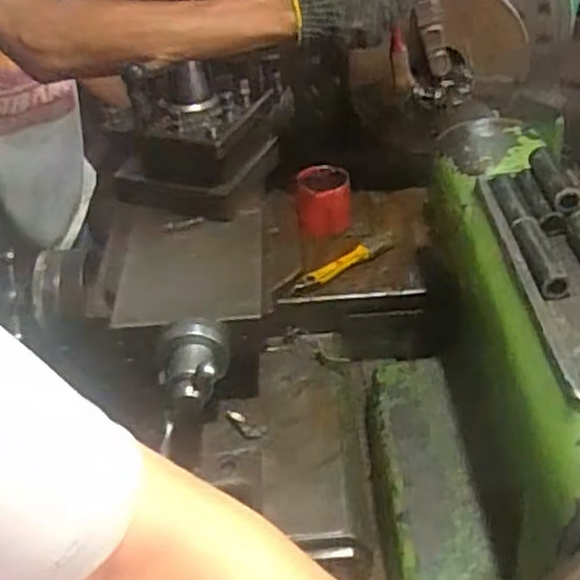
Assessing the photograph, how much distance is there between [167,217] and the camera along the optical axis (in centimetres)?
82.4

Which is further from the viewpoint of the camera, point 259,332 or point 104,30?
point 259,332

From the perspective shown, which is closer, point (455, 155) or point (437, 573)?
point (437, 573)

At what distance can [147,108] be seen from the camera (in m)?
0.808

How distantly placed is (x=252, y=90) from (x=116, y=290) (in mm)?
275

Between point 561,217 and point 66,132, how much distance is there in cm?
79.8

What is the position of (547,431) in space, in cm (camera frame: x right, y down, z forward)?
(15.2, 8.3, 43.0)

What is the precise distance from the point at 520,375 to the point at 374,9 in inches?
16.81

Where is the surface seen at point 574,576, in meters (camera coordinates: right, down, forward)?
(0.130, 0.130, 0.335)

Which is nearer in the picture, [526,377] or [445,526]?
[526,377]

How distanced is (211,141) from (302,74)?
28.9 centimetres

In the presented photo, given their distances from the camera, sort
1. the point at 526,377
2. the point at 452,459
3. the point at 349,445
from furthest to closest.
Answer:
the point at 349,445 > the point at 452,459 > the point at 526,377

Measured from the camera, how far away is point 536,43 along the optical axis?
102.6 centimetres

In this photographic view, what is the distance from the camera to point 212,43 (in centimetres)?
76.7

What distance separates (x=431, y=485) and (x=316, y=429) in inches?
5.57

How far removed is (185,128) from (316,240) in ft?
0.677

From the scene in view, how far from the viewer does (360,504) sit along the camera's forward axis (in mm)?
670

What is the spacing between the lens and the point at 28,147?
1065mm

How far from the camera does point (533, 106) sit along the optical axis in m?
1.092

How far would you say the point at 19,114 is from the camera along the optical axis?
1056 mm

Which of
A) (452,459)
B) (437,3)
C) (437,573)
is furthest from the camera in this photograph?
(437,3)

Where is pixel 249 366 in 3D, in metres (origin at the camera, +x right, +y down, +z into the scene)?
(-0.042, 0.080, 0.796)

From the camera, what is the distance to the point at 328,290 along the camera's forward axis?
814mm
